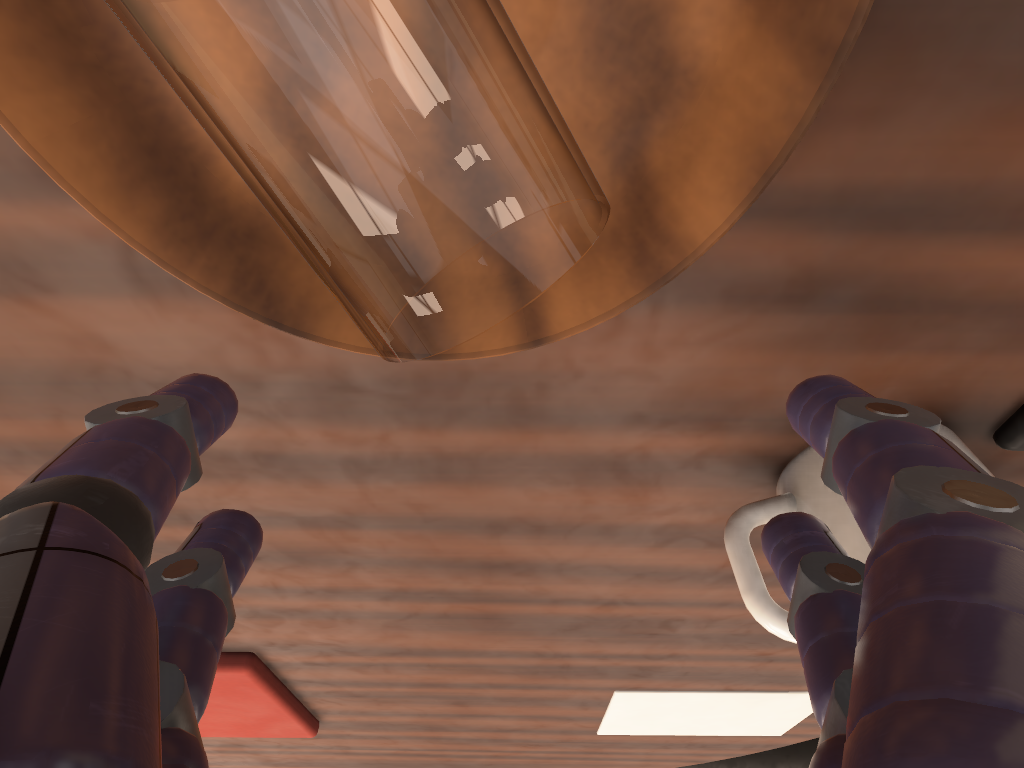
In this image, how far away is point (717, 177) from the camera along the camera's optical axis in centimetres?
12.4

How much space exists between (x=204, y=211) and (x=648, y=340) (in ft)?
0.509

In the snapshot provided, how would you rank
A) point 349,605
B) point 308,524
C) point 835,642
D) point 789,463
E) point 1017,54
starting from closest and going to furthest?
point 835,642
point 1017,54
point 789,463
point 308,524
point 349,605

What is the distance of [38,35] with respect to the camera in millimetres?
110

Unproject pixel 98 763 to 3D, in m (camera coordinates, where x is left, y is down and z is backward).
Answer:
(0.034, 0.031, -0.042)

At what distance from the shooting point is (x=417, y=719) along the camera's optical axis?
22.39 inches

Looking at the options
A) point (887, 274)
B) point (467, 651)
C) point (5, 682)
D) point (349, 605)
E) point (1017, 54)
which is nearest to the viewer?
point (5, 682)

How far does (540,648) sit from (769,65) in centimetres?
42.8

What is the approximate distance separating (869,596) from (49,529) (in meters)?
0.108

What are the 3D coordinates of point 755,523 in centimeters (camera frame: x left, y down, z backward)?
(-11.5, 6.6, -23.7)

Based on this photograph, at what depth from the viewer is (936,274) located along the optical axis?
18.0 centimetres

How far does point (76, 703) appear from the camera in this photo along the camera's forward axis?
4.5cm

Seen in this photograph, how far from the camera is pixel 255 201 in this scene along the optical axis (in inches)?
5.75

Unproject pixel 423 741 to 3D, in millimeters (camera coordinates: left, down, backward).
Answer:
(112, 451, -636)

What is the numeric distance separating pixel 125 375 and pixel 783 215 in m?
0.264

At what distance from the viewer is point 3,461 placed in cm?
25.6

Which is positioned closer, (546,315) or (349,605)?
(546,315)

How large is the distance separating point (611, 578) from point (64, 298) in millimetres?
321

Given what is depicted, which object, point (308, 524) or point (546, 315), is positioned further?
point (308, 524)

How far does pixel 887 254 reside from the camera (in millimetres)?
175

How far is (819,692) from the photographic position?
0.338 feet

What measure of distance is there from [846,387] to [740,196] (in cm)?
5.6

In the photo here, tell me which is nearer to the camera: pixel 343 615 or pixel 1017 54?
pixel 1017 54
